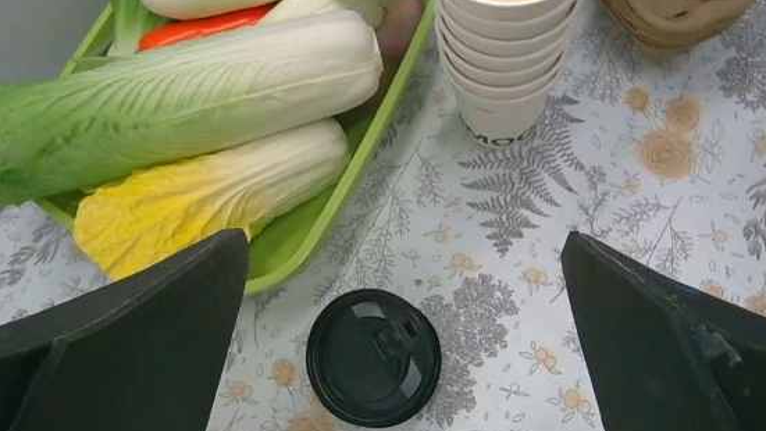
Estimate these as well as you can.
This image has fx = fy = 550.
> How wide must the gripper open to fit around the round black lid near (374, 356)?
9.7 cm or so.
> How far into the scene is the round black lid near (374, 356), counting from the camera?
About 39.0 cm.
